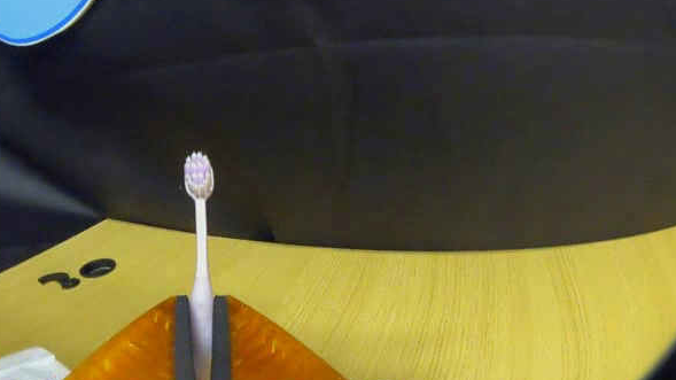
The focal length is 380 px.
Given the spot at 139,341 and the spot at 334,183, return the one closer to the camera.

the spot at 139,341

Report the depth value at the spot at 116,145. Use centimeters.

39.0 centimetres

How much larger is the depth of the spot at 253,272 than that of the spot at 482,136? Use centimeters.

7.7 centimetres

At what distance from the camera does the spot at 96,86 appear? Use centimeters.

33.3 centimetres

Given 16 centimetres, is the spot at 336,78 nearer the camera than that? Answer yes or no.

no

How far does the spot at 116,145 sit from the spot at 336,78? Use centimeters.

29.1 centimetres

